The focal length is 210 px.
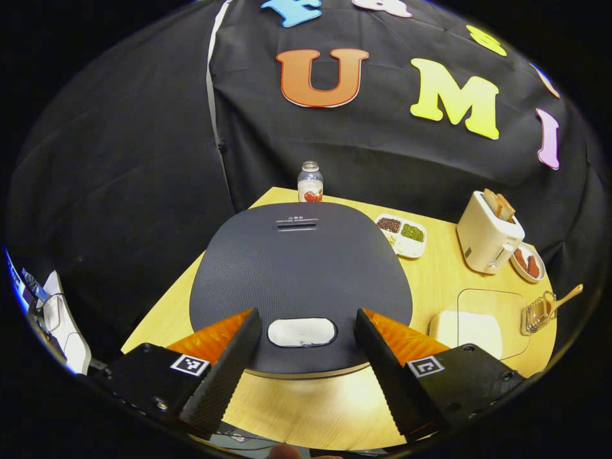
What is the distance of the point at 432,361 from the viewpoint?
59 millimetres

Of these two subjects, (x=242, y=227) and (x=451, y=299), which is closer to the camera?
(x=242, y=227)

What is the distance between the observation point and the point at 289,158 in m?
0.690

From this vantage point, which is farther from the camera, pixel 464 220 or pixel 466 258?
pixel 464 220

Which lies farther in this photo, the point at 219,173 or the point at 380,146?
the point at 219,173

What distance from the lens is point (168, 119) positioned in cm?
48.6

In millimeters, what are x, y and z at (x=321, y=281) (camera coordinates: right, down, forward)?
(14, 52, 175)

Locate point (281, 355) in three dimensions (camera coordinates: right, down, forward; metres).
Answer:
(-0.019, 0.105, 0.123)

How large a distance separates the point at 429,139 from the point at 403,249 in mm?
414

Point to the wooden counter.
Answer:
(317, 408)

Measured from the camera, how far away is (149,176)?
0.527 meters

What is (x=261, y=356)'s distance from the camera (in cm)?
12.2

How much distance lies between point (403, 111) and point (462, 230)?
0.440m

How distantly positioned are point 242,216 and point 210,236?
2.353 ft

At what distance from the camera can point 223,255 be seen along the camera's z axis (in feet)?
0.649

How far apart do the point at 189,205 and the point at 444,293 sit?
2.909 ft

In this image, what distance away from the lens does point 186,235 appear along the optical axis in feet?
2.468

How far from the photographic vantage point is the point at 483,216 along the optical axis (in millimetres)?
327
